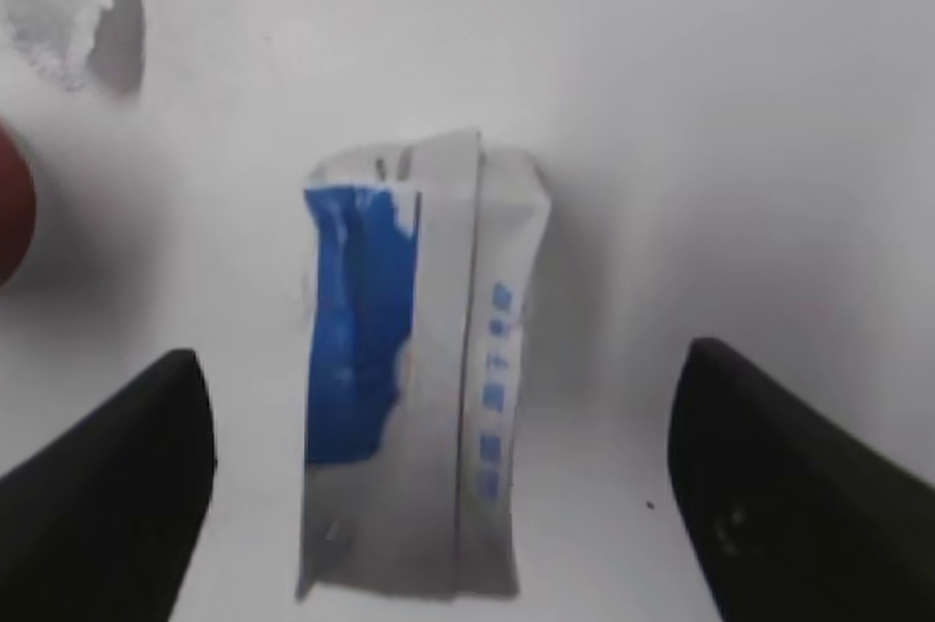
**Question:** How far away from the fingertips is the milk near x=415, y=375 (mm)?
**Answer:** 7 mm, roughly.

